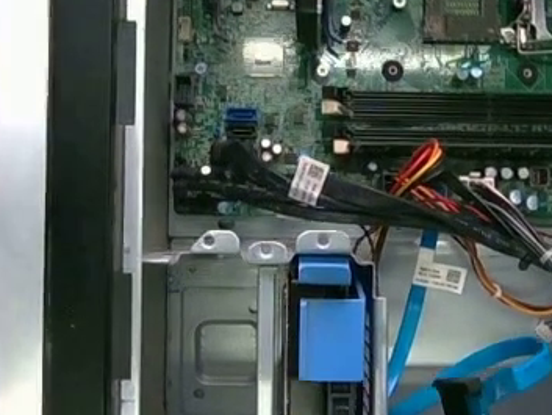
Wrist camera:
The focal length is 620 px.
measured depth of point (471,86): 34.0 cm
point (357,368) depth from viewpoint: 19.7 cm
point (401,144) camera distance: 31.5 cm
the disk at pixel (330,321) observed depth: 19.7 cm
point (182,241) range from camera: 35.1 cm
